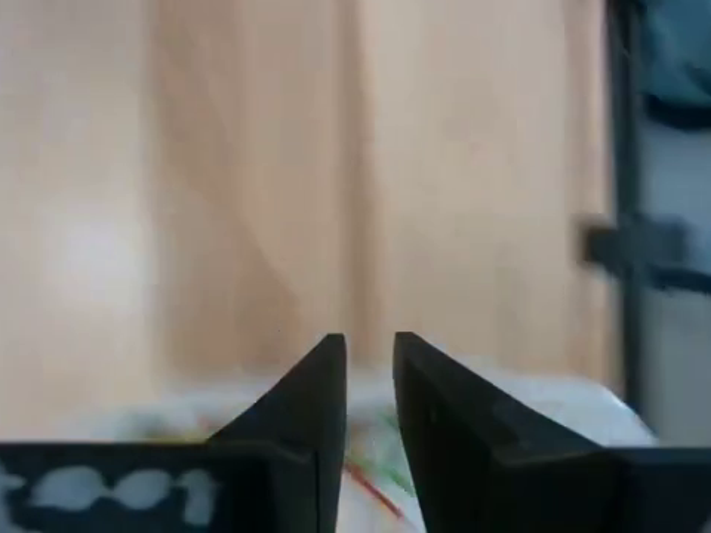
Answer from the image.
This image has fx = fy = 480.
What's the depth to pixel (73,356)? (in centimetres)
~20.8 cm.
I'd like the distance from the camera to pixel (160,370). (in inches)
~8.5 in.
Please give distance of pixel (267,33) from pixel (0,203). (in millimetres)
~144 mm.
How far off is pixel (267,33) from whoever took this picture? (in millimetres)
~226 mm.
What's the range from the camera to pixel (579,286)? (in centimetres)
~25.6 cm.
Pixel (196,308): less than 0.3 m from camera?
Yes.
